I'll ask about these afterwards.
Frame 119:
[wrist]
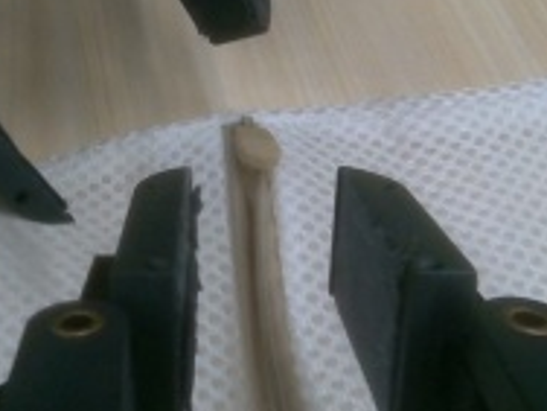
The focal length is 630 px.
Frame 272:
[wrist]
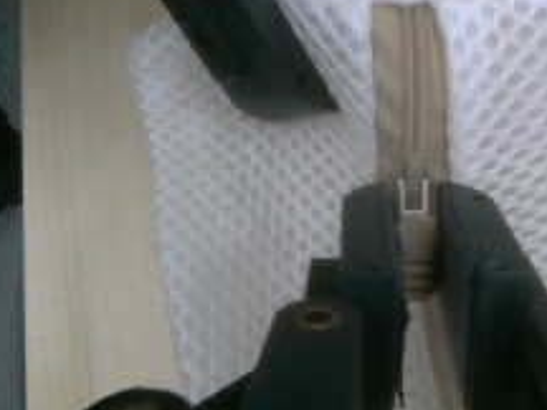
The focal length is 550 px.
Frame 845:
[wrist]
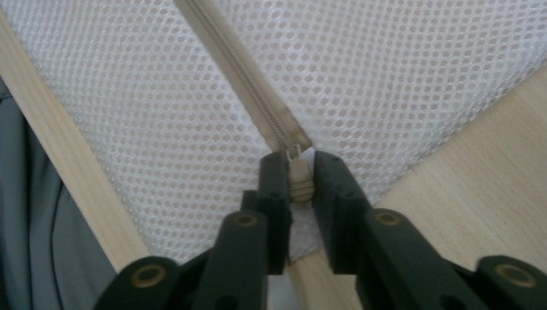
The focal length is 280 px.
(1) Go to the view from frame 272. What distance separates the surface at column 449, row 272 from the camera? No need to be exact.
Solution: Looks like 8 cm.
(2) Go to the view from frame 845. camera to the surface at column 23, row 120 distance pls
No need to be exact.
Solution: About 20 cm.
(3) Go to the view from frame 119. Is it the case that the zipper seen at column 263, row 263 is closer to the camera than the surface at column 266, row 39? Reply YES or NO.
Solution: YES
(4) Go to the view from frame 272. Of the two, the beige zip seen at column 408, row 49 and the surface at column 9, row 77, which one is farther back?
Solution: The surface at column 9, row 77, it's more distant.
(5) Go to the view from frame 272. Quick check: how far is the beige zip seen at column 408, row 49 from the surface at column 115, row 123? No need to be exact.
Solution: Approximately 9 cm.
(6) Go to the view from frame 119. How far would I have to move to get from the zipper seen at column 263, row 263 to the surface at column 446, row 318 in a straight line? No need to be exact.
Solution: Around 9 cm.
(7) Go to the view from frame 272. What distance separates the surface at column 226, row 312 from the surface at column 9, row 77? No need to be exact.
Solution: Estimated: 95 cm.
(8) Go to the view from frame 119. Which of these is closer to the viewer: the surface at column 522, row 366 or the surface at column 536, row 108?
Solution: That would be the surface at column 522, row 366.
